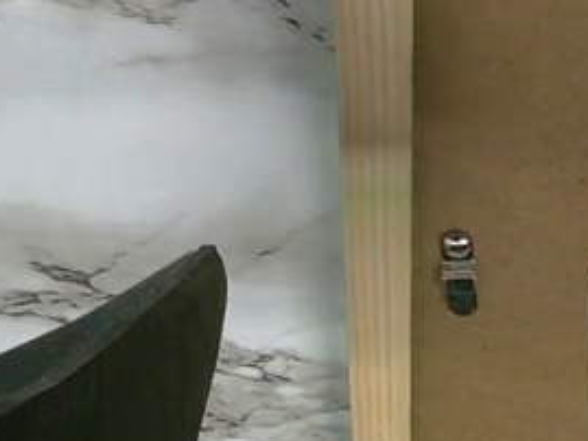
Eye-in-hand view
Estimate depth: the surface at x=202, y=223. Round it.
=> About 21 cm.
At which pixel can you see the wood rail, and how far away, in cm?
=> x=372, y=70, 17 cm
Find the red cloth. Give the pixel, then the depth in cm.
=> Not in frame.
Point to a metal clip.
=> x=460, y=271
